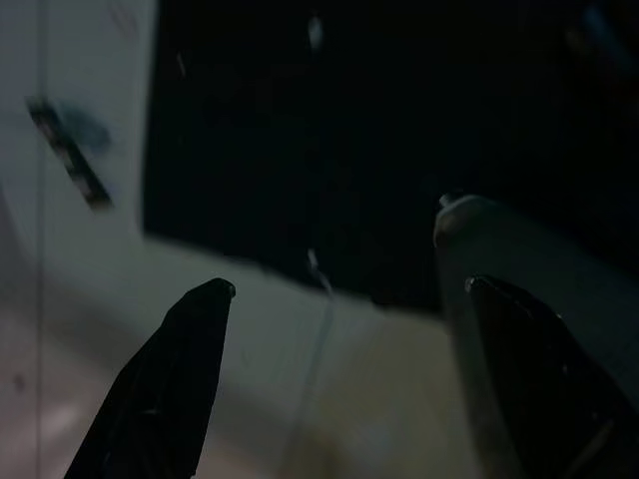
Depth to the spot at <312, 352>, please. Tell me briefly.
Estimated at 23.2 inches.
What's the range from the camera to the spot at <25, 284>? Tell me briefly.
Maybe 30.4 inches.
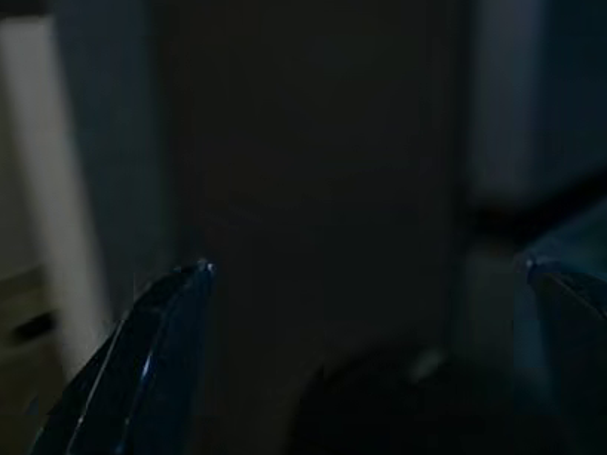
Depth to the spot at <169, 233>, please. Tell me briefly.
Estimated at 36.4 inches.
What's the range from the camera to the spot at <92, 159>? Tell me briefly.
Maybe 33.2 inches.
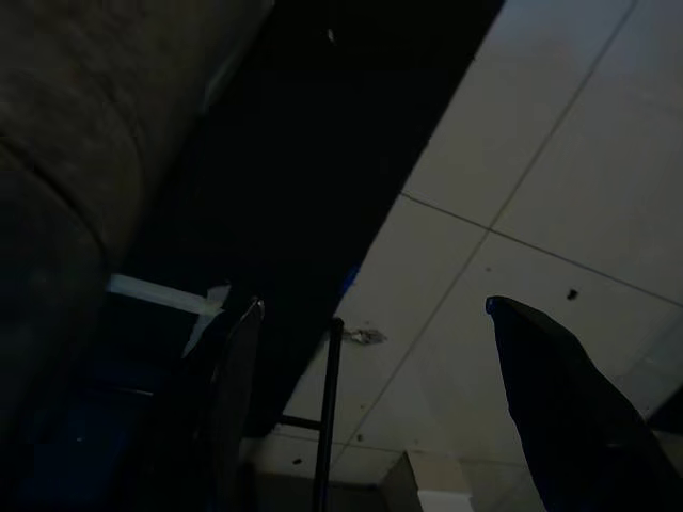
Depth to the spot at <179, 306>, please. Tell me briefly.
Estimated at 29.4 inches.
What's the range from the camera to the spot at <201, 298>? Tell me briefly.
Maybe 29.7 inches.
